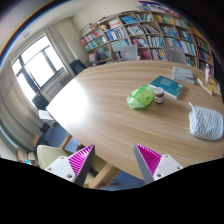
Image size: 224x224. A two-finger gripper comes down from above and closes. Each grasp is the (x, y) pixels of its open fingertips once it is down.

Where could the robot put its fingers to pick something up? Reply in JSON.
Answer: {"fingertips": [[152, 94], [165, 94]]}

